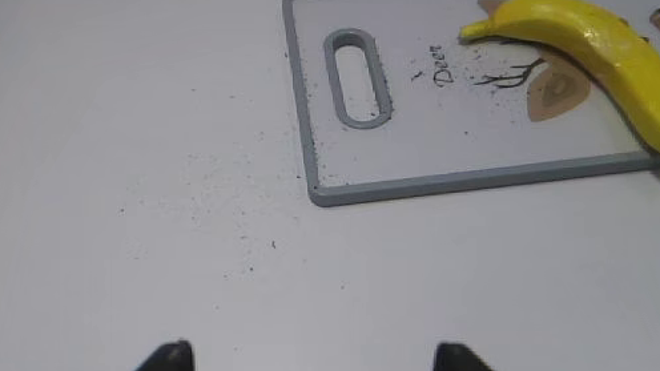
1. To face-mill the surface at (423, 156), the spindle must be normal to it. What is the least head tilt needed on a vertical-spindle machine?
1 deg
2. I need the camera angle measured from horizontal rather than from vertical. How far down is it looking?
50 deg
